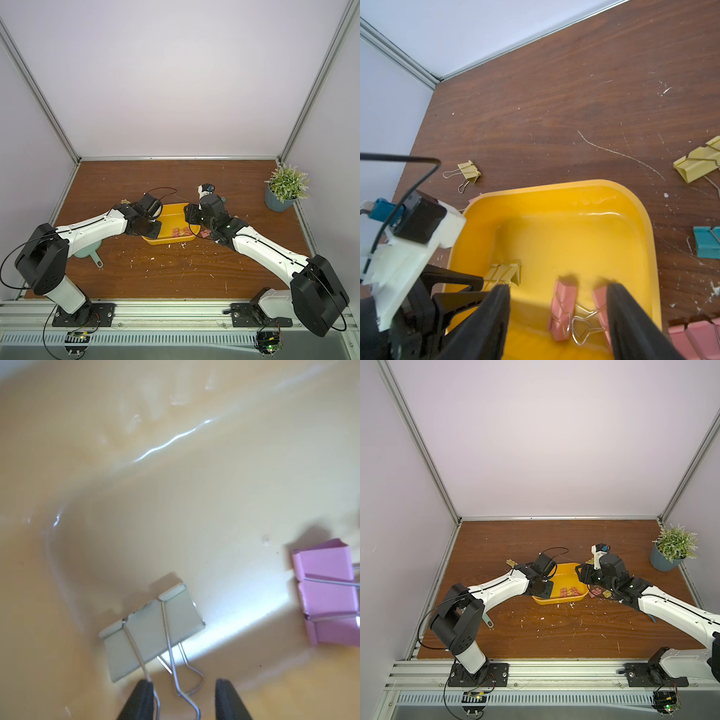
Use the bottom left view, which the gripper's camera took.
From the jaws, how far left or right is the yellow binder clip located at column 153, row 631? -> 0.6 inches left
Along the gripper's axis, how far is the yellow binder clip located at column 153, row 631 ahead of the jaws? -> 1.2 inches
